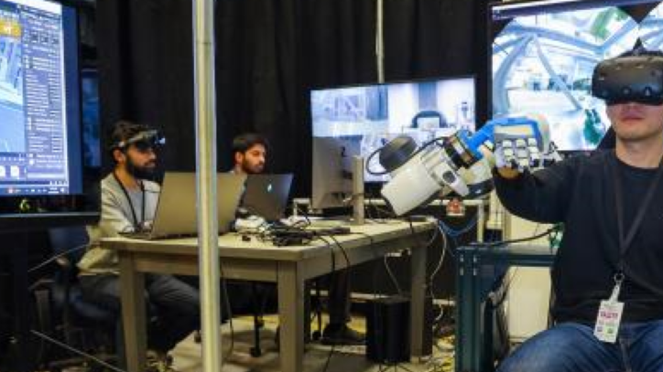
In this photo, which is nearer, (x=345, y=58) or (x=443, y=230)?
(x=443, y=230)

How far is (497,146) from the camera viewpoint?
1450 millimetres

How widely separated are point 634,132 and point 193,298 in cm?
189

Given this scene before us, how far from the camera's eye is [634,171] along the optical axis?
156cm

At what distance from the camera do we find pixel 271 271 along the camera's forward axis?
6.23 feet

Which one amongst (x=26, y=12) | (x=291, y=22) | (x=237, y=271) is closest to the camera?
(x=26, y=12)

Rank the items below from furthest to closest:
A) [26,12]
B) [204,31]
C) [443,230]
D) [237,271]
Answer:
[443,230], [237,271], [26,12], [204,31]

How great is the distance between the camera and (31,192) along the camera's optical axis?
113 centimetres

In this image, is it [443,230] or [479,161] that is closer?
[479,161]

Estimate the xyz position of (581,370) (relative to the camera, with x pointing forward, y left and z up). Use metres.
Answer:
(1.36, -0.59, -0.44)

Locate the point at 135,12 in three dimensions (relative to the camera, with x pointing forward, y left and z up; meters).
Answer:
(3.38, 1.10, 0.98)

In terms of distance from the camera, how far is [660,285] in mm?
1459

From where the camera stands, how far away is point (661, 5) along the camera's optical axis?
224cm

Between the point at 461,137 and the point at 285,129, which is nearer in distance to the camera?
the point at 461,137

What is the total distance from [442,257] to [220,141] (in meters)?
1.66

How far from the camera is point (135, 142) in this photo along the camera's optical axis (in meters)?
2.67

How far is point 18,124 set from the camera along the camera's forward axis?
43.6 inches

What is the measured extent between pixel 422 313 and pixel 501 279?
1.25 meters

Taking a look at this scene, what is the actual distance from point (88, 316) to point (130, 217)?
0.46m

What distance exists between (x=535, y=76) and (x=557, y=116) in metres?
0.19

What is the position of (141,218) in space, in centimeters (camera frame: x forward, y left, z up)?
(272, 87, -15)

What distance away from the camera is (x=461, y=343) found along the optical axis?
1884 mm

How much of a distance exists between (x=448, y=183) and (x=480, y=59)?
11.1 ft
